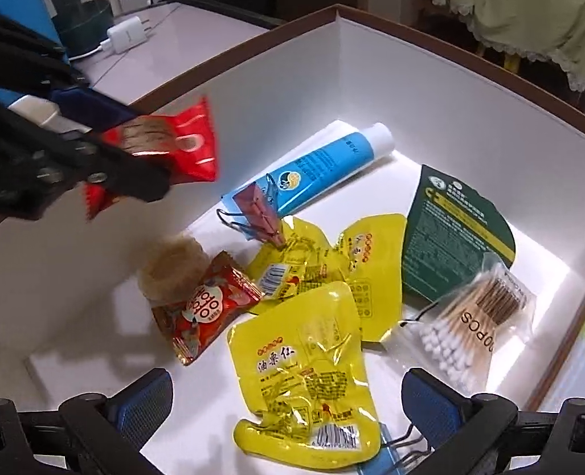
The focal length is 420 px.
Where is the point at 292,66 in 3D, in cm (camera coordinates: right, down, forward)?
(0.0, -12.8, 30.1)

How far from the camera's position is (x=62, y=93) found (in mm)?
164

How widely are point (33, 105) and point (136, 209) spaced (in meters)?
0.188

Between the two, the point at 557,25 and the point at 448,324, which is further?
the point at 557,25

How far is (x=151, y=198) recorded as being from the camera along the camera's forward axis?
0.600ft

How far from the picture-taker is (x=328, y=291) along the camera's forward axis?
25.0cm

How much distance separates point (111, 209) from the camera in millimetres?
254

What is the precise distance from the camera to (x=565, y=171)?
0.774ft

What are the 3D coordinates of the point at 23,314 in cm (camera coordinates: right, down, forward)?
(-17.6, 4.7, 23.5)

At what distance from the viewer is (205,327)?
25.3cm

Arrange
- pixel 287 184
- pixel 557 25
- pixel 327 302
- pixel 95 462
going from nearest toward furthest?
pixel 95 462, pixel 327 302, pixel 287 184, pixel 557 25

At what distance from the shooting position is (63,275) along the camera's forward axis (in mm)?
250

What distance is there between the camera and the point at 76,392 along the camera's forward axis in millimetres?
242

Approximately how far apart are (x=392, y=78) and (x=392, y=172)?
0.252 ft

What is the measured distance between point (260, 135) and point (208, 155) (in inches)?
5.63

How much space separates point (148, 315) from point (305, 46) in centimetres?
22.4

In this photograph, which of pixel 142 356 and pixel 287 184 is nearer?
pixel 142 356

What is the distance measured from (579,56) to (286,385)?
1835 millimetres

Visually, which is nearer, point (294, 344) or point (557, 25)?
point (294, 344)

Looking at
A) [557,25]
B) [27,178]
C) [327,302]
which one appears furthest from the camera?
[557,25]

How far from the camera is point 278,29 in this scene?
10.74 inches

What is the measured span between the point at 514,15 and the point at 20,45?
73.99 inches

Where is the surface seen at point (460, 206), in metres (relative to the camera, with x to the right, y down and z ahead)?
(0.118, -0.023, 0.283)
